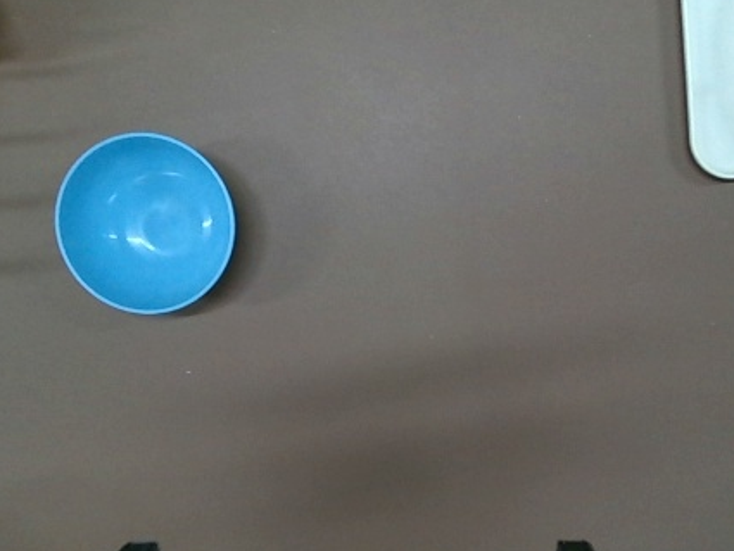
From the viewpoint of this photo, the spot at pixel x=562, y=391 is 55 centimetres away.
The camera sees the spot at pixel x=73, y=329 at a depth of 57 centimetres.
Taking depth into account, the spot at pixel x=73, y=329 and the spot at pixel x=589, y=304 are 43 centimetres apart.
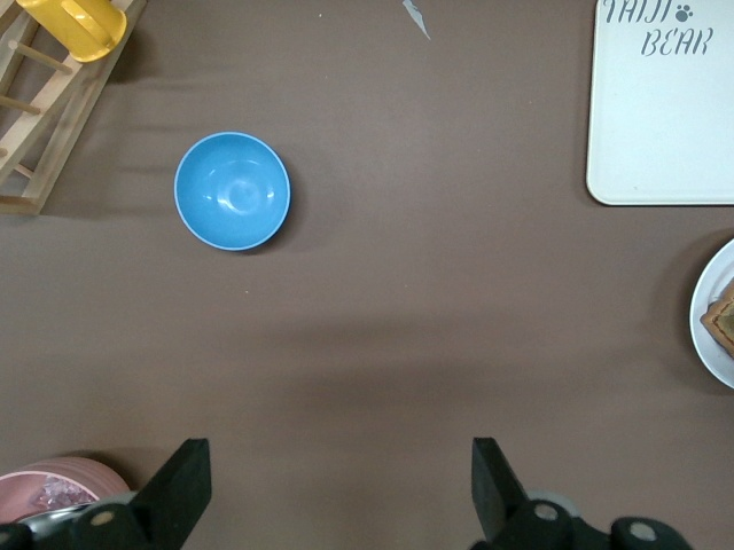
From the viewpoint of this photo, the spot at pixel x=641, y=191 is 55 centimetres away.
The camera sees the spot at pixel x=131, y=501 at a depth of 11 centimetres.
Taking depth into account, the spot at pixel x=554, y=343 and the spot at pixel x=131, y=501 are 55 centimetres apart.
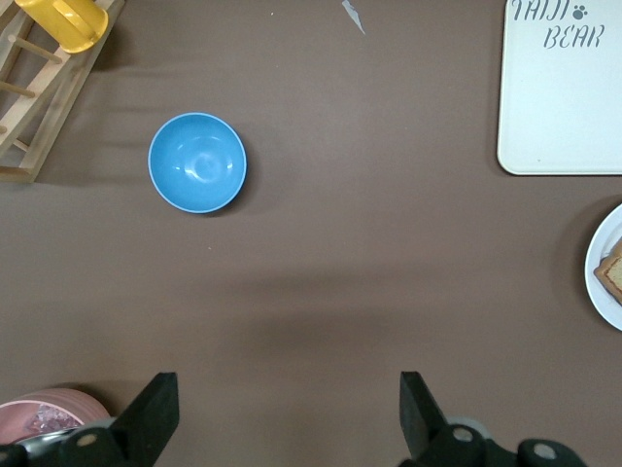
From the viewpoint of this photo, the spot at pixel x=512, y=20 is 53 centimetres away.
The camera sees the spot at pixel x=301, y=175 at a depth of 56 centimetres.
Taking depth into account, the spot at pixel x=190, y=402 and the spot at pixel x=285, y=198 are 36 centimetres apart.
